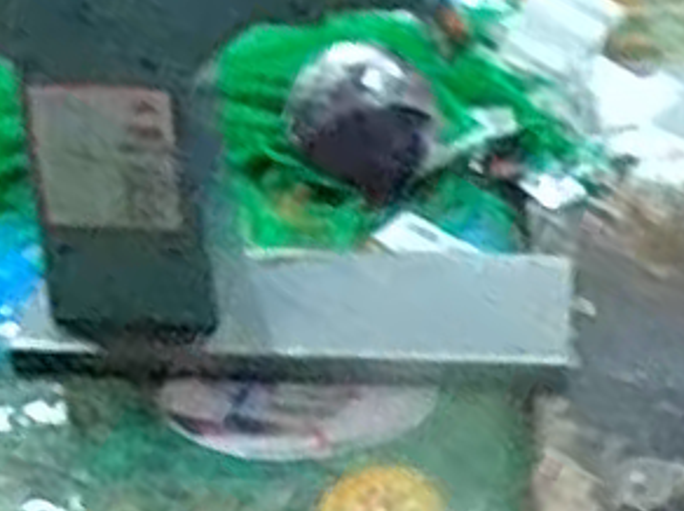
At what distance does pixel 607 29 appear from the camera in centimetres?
152.7

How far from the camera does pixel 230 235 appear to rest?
1.185m

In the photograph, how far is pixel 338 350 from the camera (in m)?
1.111

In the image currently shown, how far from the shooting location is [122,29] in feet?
3.498

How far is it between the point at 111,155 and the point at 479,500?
362 mm

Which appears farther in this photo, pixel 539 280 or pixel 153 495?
pixel 539 280

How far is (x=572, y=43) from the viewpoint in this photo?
58.47 inches

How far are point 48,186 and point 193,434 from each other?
21.9cm

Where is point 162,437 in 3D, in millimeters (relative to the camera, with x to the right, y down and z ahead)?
(-115, 117, 1020)

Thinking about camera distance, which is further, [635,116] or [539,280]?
[635,116]

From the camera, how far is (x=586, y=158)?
134.4cm

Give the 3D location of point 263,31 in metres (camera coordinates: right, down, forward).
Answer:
(-0.065, -0.187, 1.340)

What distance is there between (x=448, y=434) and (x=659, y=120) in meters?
0.474

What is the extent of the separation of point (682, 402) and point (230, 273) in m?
0.347

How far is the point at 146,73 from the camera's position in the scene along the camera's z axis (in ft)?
3.550

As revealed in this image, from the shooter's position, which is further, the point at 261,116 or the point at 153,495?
the point at 261,116

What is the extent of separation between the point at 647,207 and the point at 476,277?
0.249m

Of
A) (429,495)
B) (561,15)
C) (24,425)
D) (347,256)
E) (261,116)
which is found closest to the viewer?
(429,495)

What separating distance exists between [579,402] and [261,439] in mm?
211

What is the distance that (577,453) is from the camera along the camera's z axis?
0.980 m

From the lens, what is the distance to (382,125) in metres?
1.310

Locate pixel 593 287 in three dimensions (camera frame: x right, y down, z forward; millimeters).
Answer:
(185, 23, 1161)

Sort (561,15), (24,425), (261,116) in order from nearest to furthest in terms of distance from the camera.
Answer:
(24,425) < (261,116) < (561,15)
